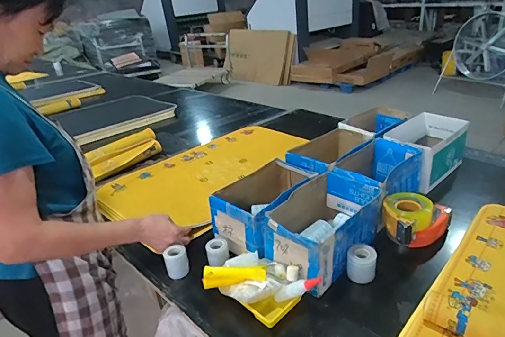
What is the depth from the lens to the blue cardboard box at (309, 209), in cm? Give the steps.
Edges: (382, 183), (301, 273)
Real size across the line of sight ~ 30.7 cm
Size in pixels = sqrt((382 - 301)**2 + (273 - 183)**2) = 121 px
Focal length ~ 350 px
Depth = focal length * real size / size in pixels = 350 * 30.7 / 121 = 88.8 cm
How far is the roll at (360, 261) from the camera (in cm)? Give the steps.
Edges: (362, 243), (362, 284)
Real size across the line of sight ~ 9.7 cm
Size in pixels = 284 - 243 = 41 px
Depth = focal length * real size / size in pixels = 350 * 9.7 / 41 = 82.8 cm
